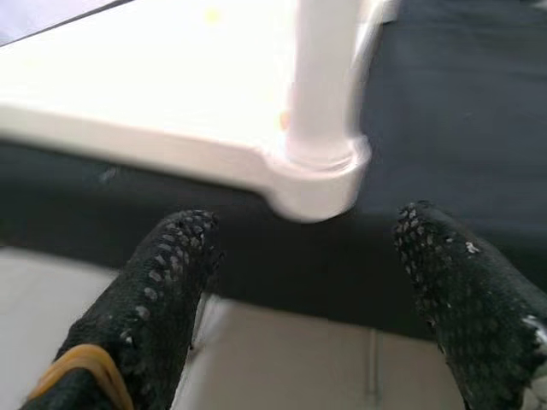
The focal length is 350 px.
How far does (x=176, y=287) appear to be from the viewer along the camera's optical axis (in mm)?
70

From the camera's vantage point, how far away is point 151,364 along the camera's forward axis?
2.37 inches

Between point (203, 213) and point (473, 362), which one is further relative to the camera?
point (203, 213)

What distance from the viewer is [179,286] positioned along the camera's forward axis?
0.233 feet

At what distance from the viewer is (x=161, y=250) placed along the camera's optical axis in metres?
0.07

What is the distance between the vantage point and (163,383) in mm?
65

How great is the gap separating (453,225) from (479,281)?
0.02m

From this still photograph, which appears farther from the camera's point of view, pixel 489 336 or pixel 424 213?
pixel 424 213

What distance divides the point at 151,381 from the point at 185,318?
14 millimetres

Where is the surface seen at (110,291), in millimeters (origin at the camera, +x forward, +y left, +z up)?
(64, 31, -17)

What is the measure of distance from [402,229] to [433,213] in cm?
1.0

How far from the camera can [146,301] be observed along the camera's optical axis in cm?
6.1

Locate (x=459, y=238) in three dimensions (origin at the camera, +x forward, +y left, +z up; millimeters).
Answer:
(75, -40, -9)

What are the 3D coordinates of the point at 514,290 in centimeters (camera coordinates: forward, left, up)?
(6.0, -4.2, -1.6)

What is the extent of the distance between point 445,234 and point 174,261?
0.06 metres

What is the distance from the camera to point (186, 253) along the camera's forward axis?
0.262ft

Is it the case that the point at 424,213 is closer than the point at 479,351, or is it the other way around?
the point at 479,351

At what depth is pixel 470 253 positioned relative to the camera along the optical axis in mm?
70

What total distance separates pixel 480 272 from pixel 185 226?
0.215 ft

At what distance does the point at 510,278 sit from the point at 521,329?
1.0cm

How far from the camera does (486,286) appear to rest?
63mm
